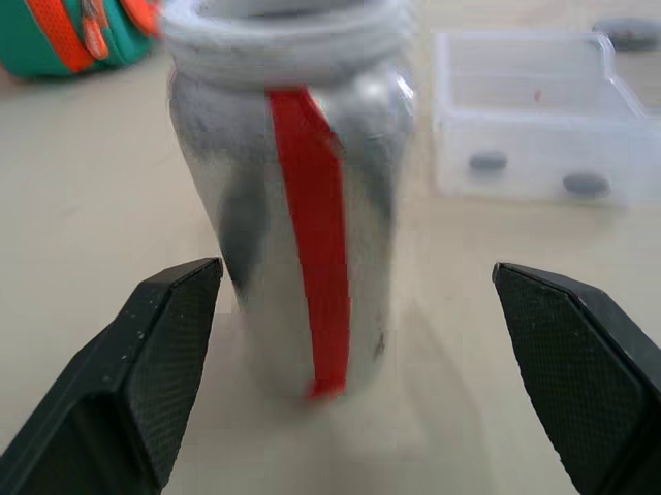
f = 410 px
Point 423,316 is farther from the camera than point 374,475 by 4 cm.
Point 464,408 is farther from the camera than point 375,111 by 5 cm.
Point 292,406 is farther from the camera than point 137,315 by 5 cm.
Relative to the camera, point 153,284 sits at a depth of 8 cm.
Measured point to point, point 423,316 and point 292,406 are 6 cm apart.
